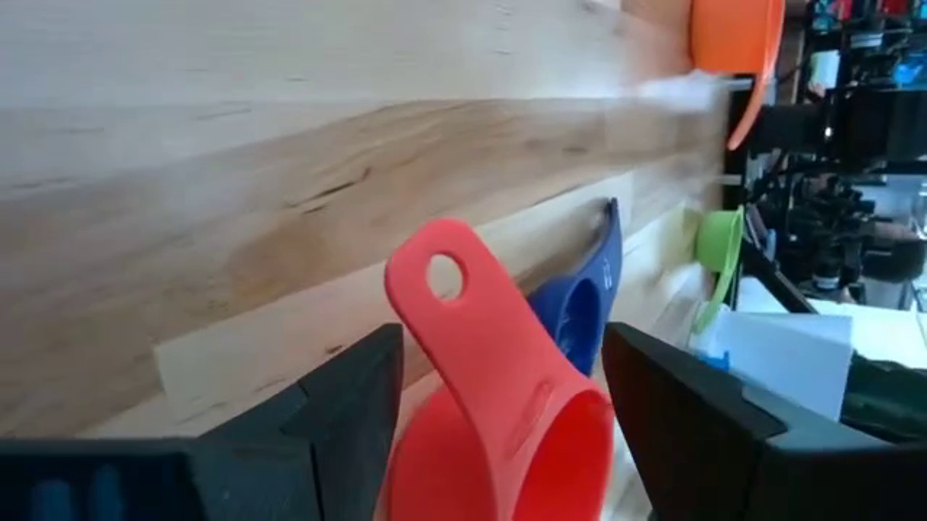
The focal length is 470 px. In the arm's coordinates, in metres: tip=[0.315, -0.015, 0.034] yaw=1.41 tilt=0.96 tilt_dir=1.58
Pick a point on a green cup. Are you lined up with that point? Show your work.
Green cup: at (719, 238)
Where the gripper would land if lowered straight down: (497, 342)
Gap right in the picture ~ 0.423 m
Gap up in the picture ~ -0.029 m (as if seen from straight overhead; perspective puts the point's pixel above the landing spot)
Picture right, in the arm's axes = (cos(yaw), sin(yaw)) = (cos(1.41), sin(1.41)) = (0.160, 0.987)
Picture up, in the arm's axes = (-sin(yaw), cos(yaw)) = (-0.987, 0.160)
Move = gap right * picture right + gap up * picture up = 0.423 * (0.160, 0.987) + (-0.029) * (-0.987, 0.160) = (0.096, 0.413) m
New position = tip + move = (0.315, -0.015) + (0.096, 0.413) = (0.411, 0.398) m
Distance to move = sqrt(0.096**2 + 0.413**2) = 0.424 m
Lined up (within 0.02 m)? 0.424 >= 0.02, so no
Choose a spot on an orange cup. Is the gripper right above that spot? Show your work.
Orange cup: at (735, 36)
Where the gripper would land if lowered straight down: (497, 342)
Gap right in the picture ~ 0.347 m
Gap up in the picture ~ 0.139 m
Picture right, in the arm's axes = (cos(yaw), sin(yaw)) = (cos(1.41), sin(1.41)) = (0.160, 0.987)
Picture up, in the arm's axes = (-sin(yaw), cos(yaw)) = (-0.987, 0.160)
Move = gap right * picture right + gap up * picture up = 0.347 * (0.160, 0.987) + 0.139 * (-0.987, 0.160) = (-0.082, 0.365) m
New position = tip + move = (0.315, -0.015) + (-0.082, 0.365) = (0.233, 0.350) m
Distance to move = sqrt((-0.082)**2 + 0.365**2) = 0.374 m
Lined up (within 0.02 m)? 0.374 >= 0.02, so no
